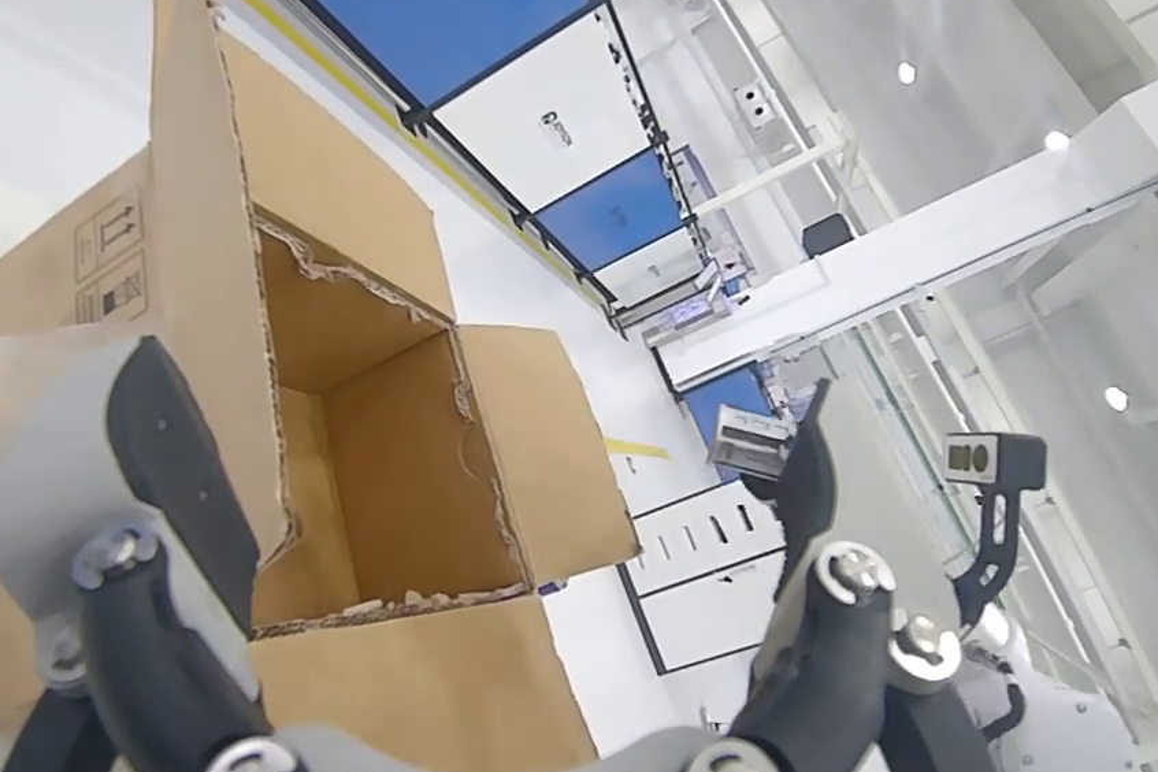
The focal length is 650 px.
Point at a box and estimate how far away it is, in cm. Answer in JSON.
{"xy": [405, 457], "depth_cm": 55.0}
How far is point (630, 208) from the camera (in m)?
4.538
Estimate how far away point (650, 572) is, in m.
3.125
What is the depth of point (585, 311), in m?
5.056
